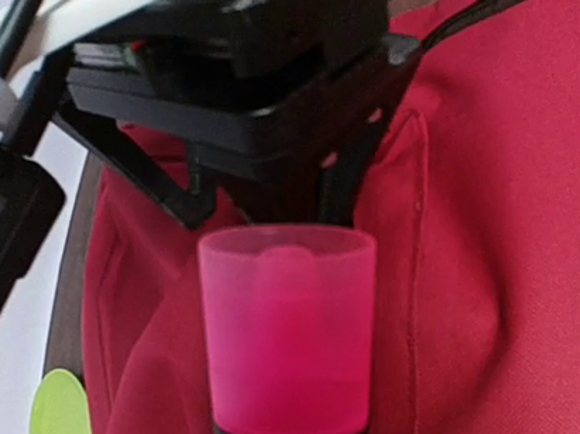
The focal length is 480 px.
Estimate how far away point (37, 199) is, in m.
0.08
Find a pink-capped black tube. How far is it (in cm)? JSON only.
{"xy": [288, 288], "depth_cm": 6.7}
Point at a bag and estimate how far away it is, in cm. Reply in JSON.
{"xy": [542, 203], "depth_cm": 13.5}
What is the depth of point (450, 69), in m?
0.18
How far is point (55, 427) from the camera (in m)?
0.44
